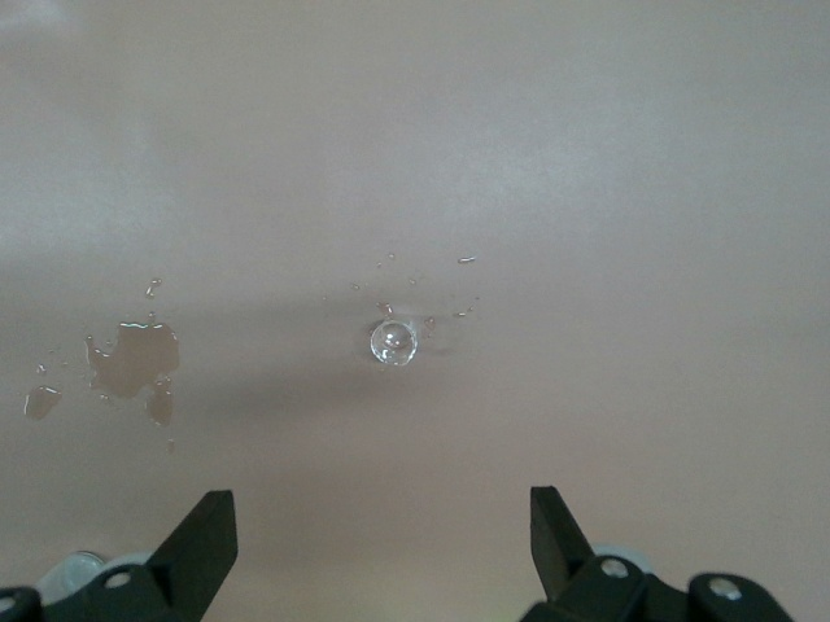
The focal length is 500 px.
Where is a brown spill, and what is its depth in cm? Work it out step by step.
Position in the image: (143, 357)
Endpoints: (95, 373), (167, 373)
Span in pixels = 167 - 95 = 72 px
Actual span ≈ 9.5 cm
Distance = focal length * actual span / span in pixels = 500 * 9.5 / 72 = 66.0 cm
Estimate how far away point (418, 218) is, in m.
0.594
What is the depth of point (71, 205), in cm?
60.2
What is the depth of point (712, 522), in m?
0.645
